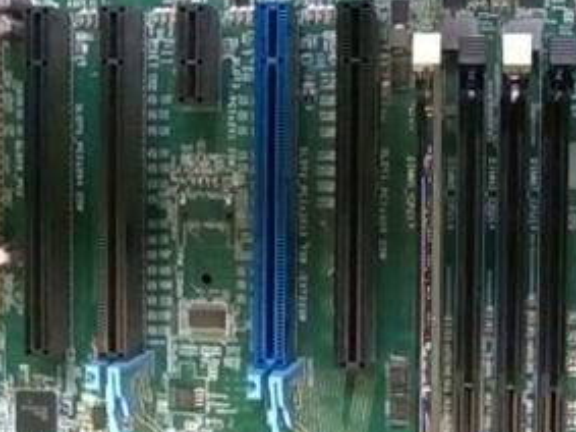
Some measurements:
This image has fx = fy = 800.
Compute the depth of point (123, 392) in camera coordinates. I'd estimate 207 millimetres.
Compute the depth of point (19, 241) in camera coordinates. I'd estimate 220 millimetres.
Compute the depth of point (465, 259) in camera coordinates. I'd estimate 196 millimetres.
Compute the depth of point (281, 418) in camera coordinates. I'd estimate 200 millimetres.
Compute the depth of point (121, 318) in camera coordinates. I'd estimate 212 millimetres.
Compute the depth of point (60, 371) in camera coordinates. I'd estimate 225 millimetres.
